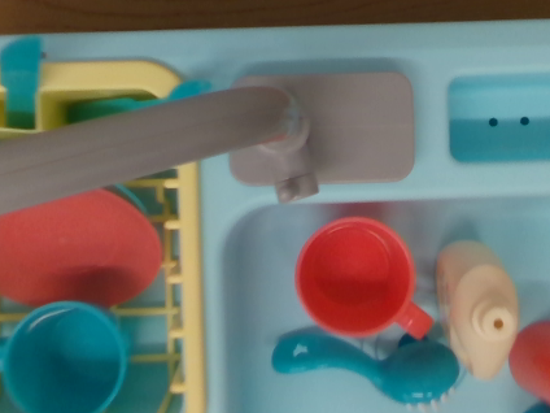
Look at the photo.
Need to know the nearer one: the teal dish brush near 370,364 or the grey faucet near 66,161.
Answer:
grey faucet
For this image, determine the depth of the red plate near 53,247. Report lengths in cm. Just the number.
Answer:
40.3
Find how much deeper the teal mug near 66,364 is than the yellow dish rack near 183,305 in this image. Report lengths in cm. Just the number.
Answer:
5.9
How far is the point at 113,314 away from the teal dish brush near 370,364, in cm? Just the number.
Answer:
13.5
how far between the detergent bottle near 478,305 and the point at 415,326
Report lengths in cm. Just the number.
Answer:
5.3
